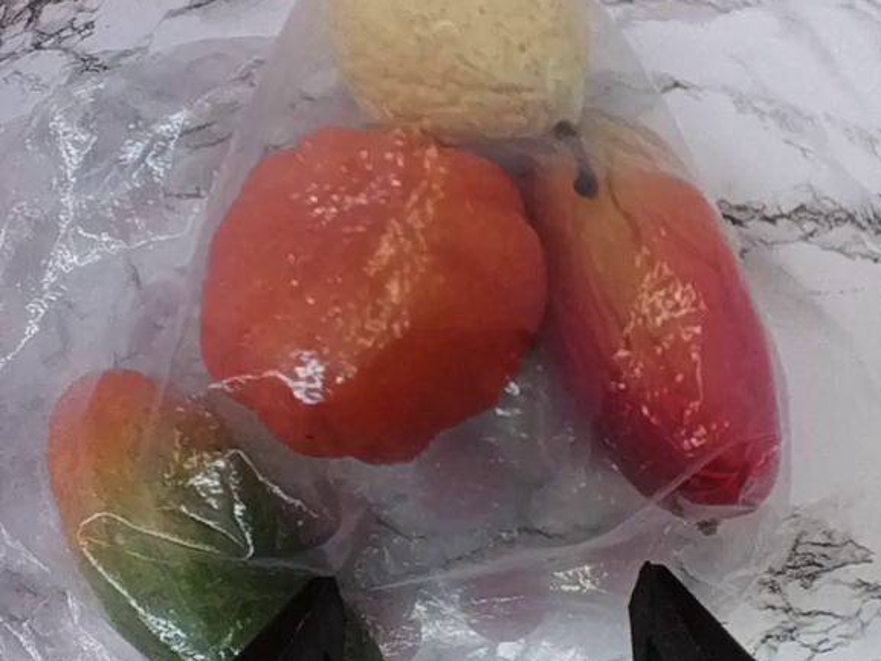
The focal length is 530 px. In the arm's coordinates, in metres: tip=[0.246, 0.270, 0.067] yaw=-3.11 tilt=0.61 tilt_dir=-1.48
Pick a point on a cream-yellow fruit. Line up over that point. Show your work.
Cream-yellow fruit: at (455, 55)
Spot straight below the gripper: (492, 536)
Offset right in the image ≈ -0.006 m
Offset up in the image ≈ 0.109 m
Image right, in the arm's axes = (cos(yaw), sin(yaw)) = (cos(-3.11), sin(-3.11)) = (-1.000, -0.032)
Image up, in the arm's axes = (-sin(yaw), cos(yaw)) = (0.032, -1.000)
Move = offset right · image right + offset up · image up = -0.006 · (-1.000, -0.032) + 0.109 · (0.032, -1.000) = (0.009, -0.109) m
Target = tip + move = (0.246, 0.270) + (0.009, -0.109) = (0.255, 0.161) m
Distance to move = √(0.009² + (-0.109)²) = 0.109 m
Already lined up (within 0.02 m)? 0.109 ≥ 0.02, so no
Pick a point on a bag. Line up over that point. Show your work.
Bag: at (435, 354)
Spot straight below the gripper: (492, 536)
Offset right in the image ≈ -0.010 m
Offset up in the image ≈ 0.047 m
Image right, in the arm's axes = (cos(yaw), sin(yaw)) = (cos(-3.11), sin(-3.11)) = (-1.000, -0.032)
Image up, in the arm's axes = (-sin(yaw), cos(yaw)) = (0.032, -1.000)
Move = offset right · image right + offset up · image up = -0.010 · (-1.000, -0.032) + 0.047 · (0.032, -1.000) = (0.012, -0.047) m
Target = tip + move = (0.246, 0.270) + (0.012, -0.047) = (0.258, 0.223) m
Distance to move = √(0.012² + (-0.047)²) = 0.049 m
Already lined up (within 0.02 m)? 0.049 ≥ 0.02, so no
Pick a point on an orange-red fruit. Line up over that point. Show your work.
Orange-red fruit: at (374, 292)
Spot straight below the gripper: (492, 536)
Offset right in the image ≈ -0.020 m
Offset up in the image ≈ 0.058 m
Image right, in the arm's axes = (cos(yaw), sin(yaw)) = (cos(-3.11), sin(-3.11)) = (-1.000, -0.032)
Image up, in the arm's axes = (-sin(yaw), cos(yaw)) = (0.032, -1.000)
Move = offset right · image right + offset up · image up = -0.020 · (-1.000, -0.032) + 0.058 · (0.032, -1.000) = (0.022, -0.057) m
Target = tip + move = (0.246, 0.270) + (0.022, -0.057) = (0.268, 0.213) m
Distance to move = √(0.022² + (-0.057)²) = 0.061 m
Already lined up (within 0.02 m)? 0.061 ≥ 0.02, so no
